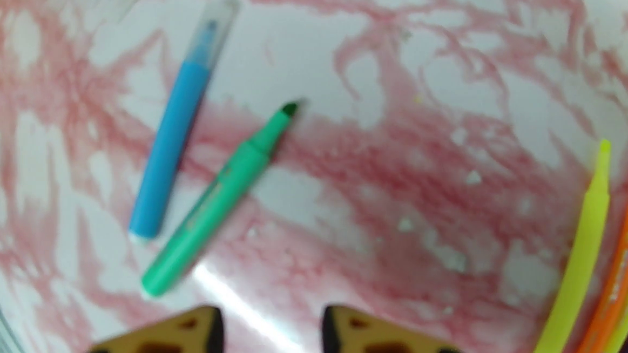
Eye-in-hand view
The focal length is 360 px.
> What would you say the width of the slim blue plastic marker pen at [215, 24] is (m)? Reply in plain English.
The physical width of the slim blue plastic marker pen at [215, 24] comes out to 0.015 m.
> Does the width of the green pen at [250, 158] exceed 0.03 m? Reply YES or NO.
NO
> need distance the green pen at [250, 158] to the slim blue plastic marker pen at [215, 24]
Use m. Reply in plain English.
Going straight from the green pen at [250, 158] to the slim blue plastic marker pen at [215, 24] covers 0.075 m.
